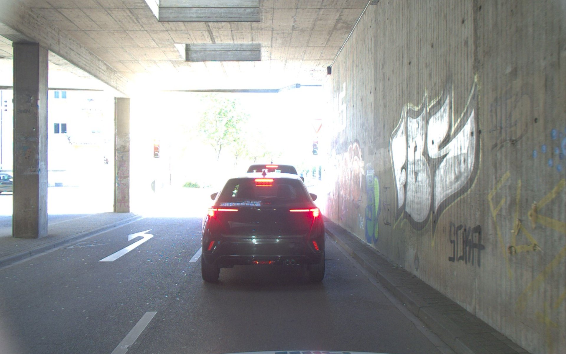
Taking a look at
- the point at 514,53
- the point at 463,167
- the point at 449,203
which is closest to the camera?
the point at 514,53

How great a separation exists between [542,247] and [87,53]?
1260 cm

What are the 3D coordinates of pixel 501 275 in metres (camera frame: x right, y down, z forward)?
(2.04, 0.92, 4.54)

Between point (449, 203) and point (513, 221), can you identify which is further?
point (449, 203)

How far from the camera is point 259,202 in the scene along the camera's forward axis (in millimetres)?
6493

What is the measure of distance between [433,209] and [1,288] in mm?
5854

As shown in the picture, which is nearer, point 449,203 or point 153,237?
point 449,203

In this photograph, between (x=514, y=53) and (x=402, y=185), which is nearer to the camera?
(x=514, y=53)

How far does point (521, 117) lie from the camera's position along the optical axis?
164 inches

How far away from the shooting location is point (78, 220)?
47.9 ft

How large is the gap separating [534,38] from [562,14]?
0.38 metres

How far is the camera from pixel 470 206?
5.20 metres

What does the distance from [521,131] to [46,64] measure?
10.0 meters

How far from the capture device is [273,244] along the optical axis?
20.8 feet

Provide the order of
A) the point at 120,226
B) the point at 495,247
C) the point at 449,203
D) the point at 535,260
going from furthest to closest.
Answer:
the point at 120,226
the point at 449,203
the point at 495,247
the point at 535,260

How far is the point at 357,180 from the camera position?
11401 mm

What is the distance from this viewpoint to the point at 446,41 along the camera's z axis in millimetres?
5892

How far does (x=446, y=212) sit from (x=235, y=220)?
2.71m

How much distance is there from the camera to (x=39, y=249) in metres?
9.18

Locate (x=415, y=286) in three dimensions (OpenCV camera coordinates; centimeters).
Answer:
(172, 145, 641)

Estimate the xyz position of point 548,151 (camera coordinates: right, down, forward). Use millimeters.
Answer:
(2082, -174, 3806)

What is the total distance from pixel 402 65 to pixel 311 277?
3.64 metres

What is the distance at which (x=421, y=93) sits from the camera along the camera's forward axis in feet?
22.2
